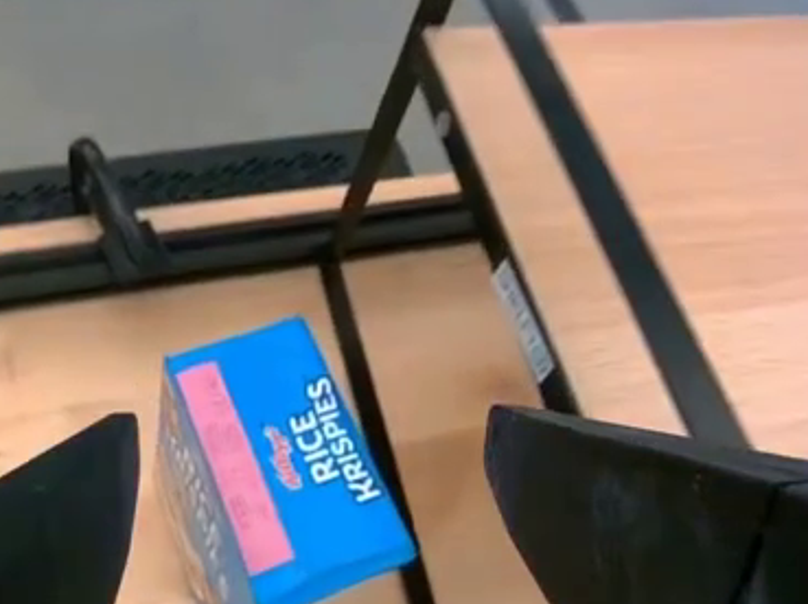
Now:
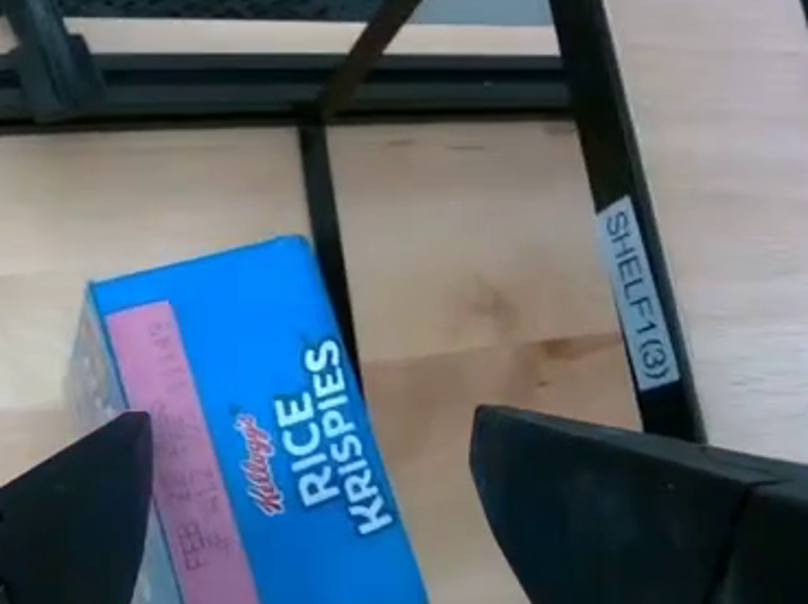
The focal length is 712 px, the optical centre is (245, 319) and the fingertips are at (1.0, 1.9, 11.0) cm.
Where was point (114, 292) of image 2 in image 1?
[181, 361]
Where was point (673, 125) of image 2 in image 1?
[534, 212]
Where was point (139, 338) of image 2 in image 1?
[197, 385]
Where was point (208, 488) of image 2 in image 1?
[249, 474]
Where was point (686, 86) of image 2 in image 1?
[538, 192]
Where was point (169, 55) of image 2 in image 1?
[214, 226]
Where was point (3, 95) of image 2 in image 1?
[94, 269]
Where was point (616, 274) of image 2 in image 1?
[510, 311]
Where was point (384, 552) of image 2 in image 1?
[375, 514]
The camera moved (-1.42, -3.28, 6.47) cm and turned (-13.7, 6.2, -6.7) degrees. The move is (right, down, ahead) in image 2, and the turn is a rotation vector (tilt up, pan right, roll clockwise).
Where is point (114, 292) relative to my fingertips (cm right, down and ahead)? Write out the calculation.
Match in image 1: (181, 361)
Lens distortion: small
Without the rotation = (181, 361) rotated by (13.7, -6.2, 6.7) degrees = (106, 176)
Disparity in y = 176 - 292 = -116 px
Pixels from centre = 176 - 319 = -143 px
Depth = (focal length · move down - pixels from centre · move ahead) / disparity = (712 · (-3.28) - (-143) · 6.47) / (-116) = (-2335.36 - (-925.21)) / (-116) = -1410.15 / (-116) = 12.2 cm
Right of the camera = (x - centre x) · depth / focal length = (114 - 245) · 12.2 / 712 = -2.2 cm
Down from the camera = (y - centre y) · depth / focal length = (292 - 319) · 12.2 / 712 = -0.5 cm
From the fingertips = (right, down, depth) - fingertips = (-2.2, -0.5, 12.2) - (1.0, 1.9, 11.0) = (-3.2, -2.4, 1.2) cm
Between the fingers? no
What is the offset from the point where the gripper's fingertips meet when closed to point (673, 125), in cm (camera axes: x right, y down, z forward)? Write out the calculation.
Match in image 1: (534, 212)
Lens distortion: small
Without the rotation = (534, 212) rotated by (13.7, -6.2, 6.7) degrees = (483, 68)
Disparity in x = 483 - 673 = -190 px
Pixels from centre = 483 - 245 = 238 px
Depth = (focal length · move right - pixels from centre · move ahead) / disparity = (712 · (-1.42) - 238 · 6.47) / (-190) = (-1011.04 - 1539.86) / (-190) = -2550.9 / (-190) = 13.4 cm
Right of the camera ≈ 8.2 cm
Down from the camera ≈ -3.7 cm
From the fingertips = (right, down, depth) - fingertips = (8.2, -3.7, 13.4) - (1.0, 1.9, 11.0) = (7.2, -5.6, 2.4) cm
Between the fingers? no
